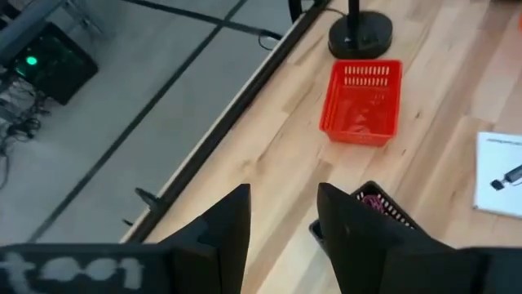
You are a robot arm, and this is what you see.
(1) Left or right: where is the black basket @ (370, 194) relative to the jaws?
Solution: Right.
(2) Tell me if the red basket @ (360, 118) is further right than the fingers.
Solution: Yes.
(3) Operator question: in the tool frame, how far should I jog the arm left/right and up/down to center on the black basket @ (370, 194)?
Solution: Right 14.2 centimetres and down 13.2 centimetres.
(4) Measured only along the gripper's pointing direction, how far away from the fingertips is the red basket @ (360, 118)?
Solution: About 37.1 centimetres.
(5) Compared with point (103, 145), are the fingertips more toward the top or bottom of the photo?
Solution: Bottom.
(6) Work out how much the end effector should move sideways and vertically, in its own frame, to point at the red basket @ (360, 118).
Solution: Right 16.4 centimetres and down 5.5 centimetres.
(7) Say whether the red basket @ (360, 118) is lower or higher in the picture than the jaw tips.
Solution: Higher.
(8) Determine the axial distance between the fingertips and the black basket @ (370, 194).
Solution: About 23.4 centimetres.
